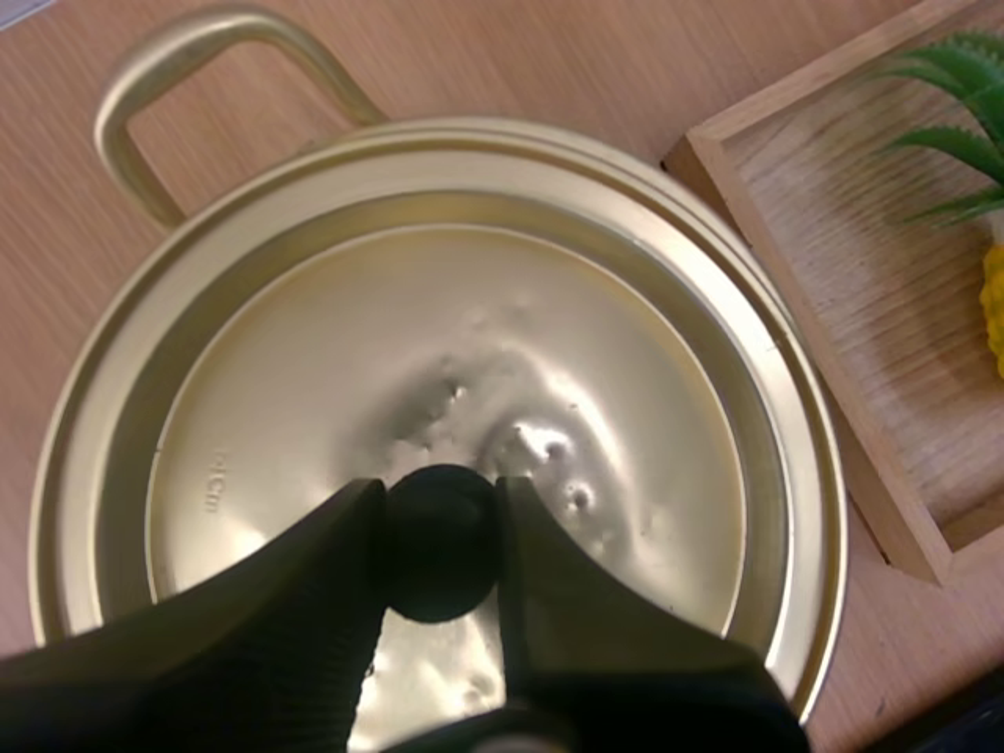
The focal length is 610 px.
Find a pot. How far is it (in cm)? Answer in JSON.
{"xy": [487, 294], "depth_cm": 14.3}
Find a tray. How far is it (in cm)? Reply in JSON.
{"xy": [880, 289], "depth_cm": 20.3}
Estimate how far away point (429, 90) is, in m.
0.208
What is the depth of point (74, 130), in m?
0.203
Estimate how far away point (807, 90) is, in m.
0.187
